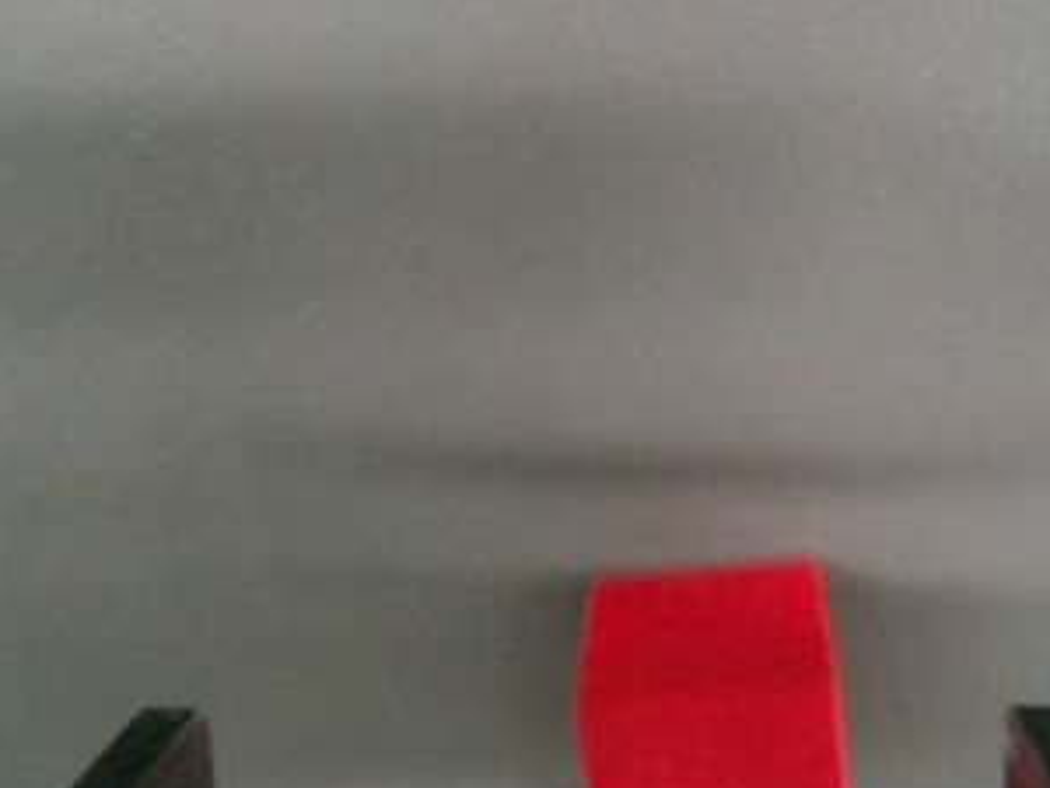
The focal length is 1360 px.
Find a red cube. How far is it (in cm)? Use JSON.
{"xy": [705, 684], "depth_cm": 17.9}
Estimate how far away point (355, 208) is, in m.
0.193
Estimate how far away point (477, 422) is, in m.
0.202
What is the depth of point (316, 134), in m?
0.190
